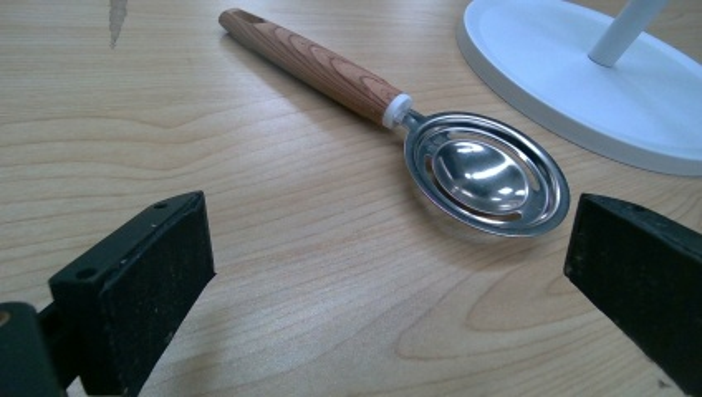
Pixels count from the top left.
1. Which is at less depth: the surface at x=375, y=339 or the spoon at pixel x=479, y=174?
surface at x=375, y=339
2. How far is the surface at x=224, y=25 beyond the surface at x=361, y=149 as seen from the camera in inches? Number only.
1.4
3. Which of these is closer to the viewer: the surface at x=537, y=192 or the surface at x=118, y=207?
surface at x=118, y=207
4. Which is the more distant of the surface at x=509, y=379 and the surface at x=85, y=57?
surface at x=85, y=57
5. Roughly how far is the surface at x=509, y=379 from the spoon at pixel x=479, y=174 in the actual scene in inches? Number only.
3.1
